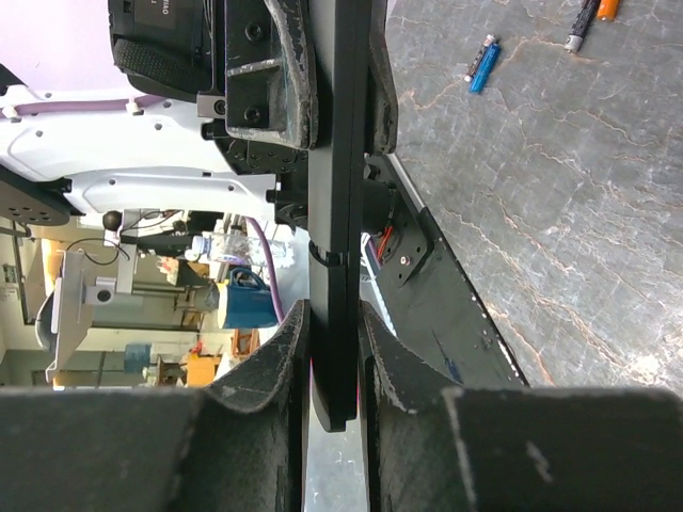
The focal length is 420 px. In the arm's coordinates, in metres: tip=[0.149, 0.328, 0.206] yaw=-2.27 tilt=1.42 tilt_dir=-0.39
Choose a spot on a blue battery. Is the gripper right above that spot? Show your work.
Blue battery: pixel (492, 53)
Spot straight below the gripper: (649, 338)
Error right in the image ~ -0.059 m
Error up in the image ~ 0.257 m
Image right, in the arm's axes = (cos(yaw), sin(yaw)) = (cos(-2.27), sin(-2.27)) = (-0.644, -0.765)
Image up, in the arm's axes = (-sin(yaw), cos(yaw)) = (0.765, -0.644)
Move = error right * image right + error up * image up = -0.059 * (-0.644, -0.765) + 0.257 * (0.765, -0.644) = (0.235, -0.120) m
New position = tip + move = (0.149, 0.328) + (0.235, -0.120) = (0.384, 0.208) m
Length of the move = sqrt(0.235**2 + (-0.120)**2) = 0.264 m
Lined up (within 0.02 m)? 0.264 >= 0.02, so no
